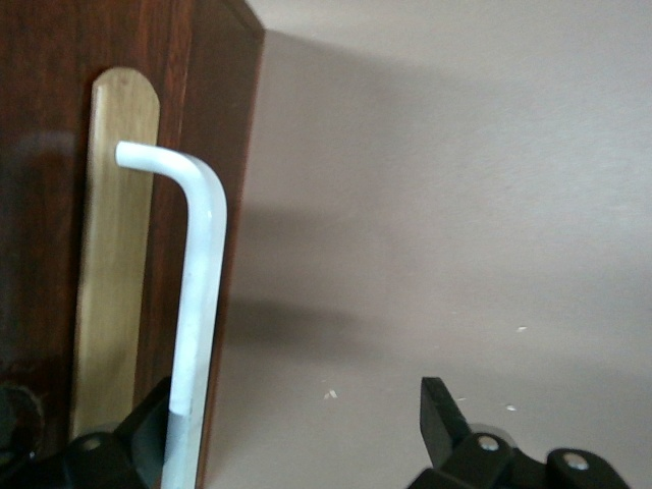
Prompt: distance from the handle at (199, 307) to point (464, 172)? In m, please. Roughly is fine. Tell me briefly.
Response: Around 0.19 meters.

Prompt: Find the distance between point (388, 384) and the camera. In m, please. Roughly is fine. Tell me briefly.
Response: Depth: 0.27 meters.

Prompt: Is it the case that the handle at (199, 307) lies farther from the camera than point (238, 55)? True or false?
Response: False

